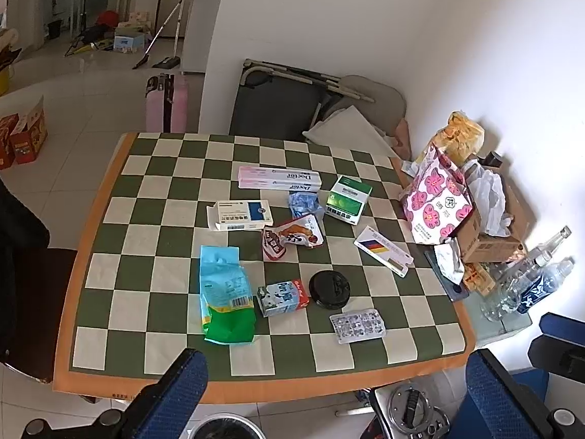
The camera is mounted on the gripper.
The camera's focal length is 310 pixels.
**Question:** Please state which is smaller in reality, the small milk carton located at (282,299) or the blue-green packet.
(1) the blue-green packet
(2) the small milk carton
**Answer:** (2)

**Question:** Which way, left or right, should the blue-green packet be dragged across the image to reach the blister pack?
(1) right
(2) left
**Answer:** (1)

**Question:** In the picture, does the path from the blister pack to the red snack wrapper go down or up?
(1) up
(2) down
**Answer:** (1)

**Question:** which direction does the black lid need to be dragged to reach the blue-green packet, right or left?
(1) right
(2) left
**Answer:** (2)

